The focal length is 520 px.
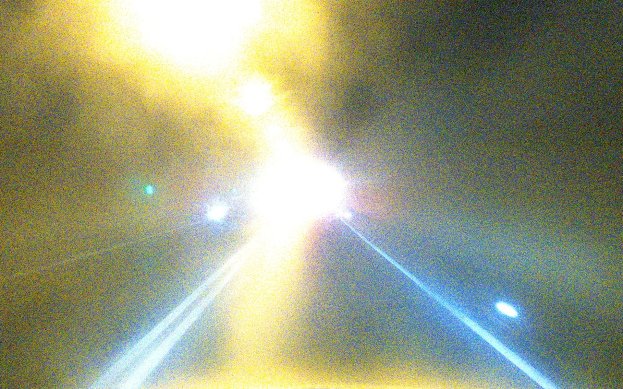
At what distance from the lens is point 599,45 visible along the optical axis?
21.7 feet

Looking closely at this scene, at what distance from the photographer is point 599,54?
21.8 feet

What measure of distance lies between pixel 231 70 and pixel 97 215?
240 inches

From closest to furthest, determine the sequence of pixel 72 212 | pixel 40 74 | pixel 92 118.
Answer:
pixel 40 74 → pixel 72 212 → pixel 92 118

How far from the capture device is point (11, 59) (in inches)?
443

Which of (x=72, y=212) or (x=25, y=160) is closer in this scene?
(x=25, y=160)

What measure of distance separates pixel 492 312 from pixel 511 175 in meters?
3.83

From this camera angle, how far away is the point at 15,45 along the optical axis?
1113cm

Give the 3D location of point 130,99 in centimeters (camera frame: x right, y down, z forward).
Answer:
(-646, -303, 1814)

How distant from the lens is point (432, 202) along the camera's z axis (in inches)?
615

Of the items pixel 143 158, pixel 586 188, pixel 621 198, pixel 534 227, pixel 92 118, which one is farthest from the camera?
pixel 143 158

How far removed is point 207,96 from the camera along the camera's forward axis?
2039cm

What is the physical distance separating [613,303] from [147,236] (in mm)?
13976

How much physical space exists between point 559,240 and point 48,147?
39.9 ft

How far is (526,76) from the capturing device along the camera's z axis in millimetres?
8756

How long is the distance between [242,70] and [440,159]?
6.67 m

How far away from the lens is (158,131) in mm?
22726

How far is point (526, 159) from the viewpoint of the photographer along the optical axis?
29.2 ft

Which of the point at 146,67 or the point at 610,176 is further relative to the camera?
the point at 146,67

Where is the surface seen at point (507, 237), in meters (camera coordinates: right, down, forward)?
(3.43, 0.79, 9.38)

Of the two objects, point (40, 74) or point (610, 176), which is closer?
point (610, 176)

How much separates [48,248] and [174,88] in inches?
311

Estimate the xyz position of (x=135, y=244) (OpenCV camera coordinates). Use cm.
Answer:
(-530, 149, 1536)
